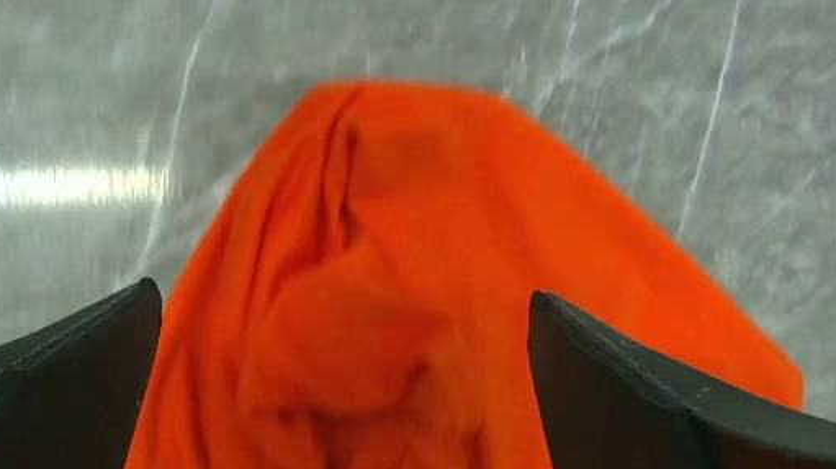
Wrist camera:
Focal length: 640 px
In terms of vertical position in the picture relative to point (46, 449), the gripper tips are further up.
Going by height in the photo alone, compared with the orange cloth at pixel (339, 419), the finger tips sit higher.
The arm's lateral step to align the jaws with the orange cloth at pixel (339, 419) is 0.3 inches to the left.
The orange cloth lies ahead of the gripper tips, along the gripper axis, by 1.3 inches.
